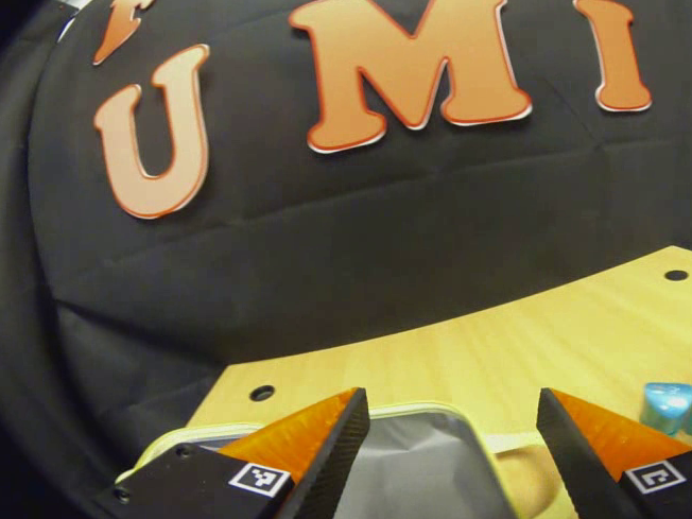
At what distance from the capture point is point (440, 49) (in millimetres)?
432

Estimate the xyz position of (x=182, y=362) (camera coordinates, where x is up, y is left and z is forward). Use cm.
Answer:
(-28.1, 43.0, 74.9)

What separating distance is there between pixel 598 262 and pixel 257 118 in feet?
2.382

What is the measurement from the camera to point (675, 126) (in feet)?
1.337

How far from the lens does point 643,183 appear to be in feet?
1.553

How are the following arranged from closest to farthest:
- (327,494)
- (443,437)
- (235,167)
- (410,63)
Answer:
(327,494) < (443,437) < (410,63) < (235,167)

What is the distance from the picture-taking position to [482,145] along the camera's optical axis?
1.625 ft

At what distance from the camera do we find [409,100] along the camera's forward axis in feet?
1.551

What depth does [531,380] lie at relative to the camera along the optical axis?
39.8 cm

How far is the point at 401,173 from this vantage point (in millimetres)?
528

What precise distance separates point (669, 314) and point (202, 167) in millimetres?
852

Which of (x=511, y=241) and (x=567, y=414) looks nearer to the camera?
(x=567, y=414)

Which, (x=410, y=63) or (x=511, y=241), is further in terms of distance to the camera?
(x=511, y=241)

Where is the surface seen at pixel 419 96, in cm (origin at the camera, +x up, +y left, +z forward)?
(29.0, -9.9, 46.8)

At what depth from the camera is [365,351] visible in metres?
0.653

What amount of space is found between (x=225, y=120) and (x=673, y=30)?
972mm

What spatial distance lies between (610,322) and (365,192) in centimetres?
48.4

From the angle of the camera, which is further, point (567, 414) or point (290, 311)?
point (290, 311)

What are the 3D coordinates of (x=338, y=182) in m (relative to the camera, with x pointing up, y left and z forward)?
(0.141, 0.017, 0.542)

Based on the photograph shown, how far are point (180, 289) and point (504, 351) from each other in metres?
0.636

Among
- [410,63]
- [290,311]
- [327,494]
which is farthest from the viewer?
[290,311]

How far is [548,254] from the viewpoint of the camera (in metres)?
0.563

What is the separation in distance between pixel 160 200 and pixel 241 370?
0.438 meters
